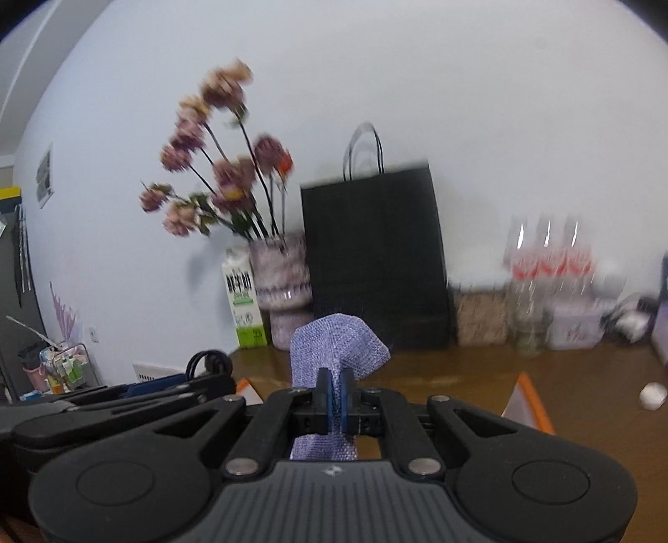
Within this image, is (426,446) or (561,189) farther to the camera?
(561,189)

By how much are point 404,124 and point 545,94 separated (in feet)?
1.044

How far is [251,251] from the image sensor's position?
24.31 inches

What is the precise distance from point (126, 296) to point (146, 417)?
117.2 cm

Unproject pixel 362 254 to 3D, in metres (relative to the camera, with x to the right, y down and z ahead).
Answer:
(0.048, -0.083, 0.544)

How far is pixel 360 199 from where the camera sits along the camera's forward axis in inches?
20.53

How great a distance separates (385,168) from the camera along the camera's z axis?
1.912 feet

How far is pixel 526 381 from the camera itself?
26.2cm

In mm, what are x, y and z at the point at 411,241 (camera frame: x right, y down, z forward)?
(126, -100, 503)

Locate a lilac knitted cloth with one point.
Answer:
[338,346]

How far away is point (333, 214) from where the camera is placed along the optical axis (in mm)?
547

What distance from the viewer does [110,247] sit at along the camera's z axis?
3.221ft

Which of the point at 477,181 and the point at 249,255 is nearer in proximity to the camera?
the point at 477,181

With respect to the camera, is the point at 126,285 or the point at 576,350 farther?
the point at 126,285

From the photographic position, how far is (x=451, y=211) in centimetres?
56.3

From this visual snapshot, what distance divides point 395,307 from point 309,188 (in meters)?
0.270

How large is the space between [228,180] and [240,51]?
47.4 cm

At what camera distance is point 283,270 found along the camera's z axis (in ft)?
1.968
